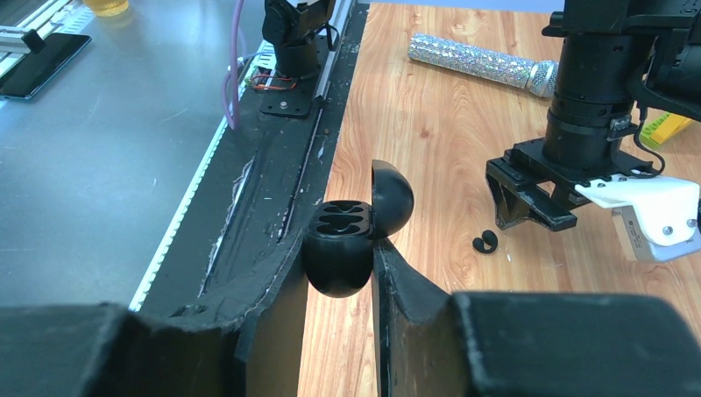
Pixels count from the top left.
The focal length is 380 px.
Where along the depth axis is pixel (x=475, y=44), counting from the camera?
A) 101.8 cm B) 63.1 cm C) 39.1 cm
B
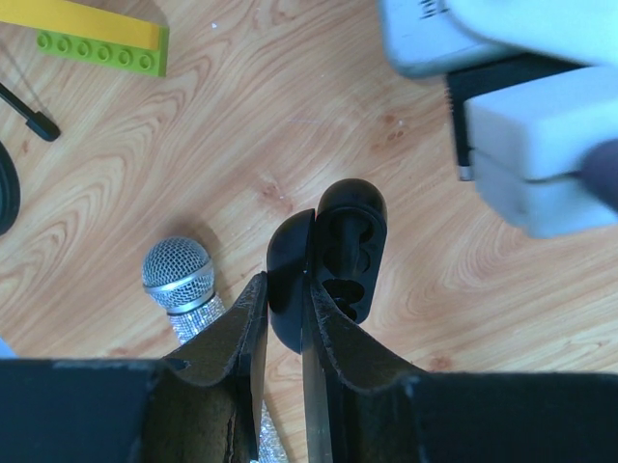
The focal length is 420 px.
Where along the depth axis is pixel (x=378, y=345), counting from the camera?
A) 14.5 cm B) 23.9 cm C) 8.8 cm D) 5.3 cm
C
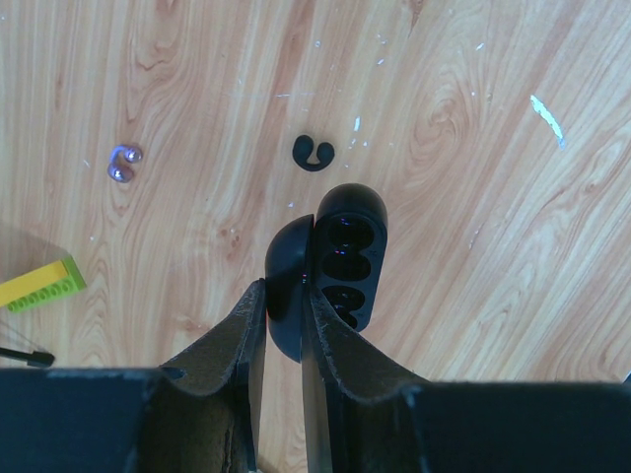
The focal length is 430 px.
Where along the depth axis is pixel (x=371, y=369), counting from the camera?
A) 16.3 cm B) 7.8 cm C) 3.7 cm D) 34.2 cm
B
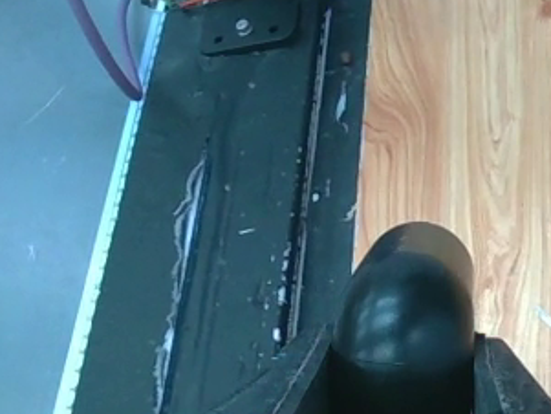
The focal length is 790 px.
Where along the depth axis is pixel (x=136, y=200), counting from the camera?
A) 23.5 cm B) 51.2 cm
B
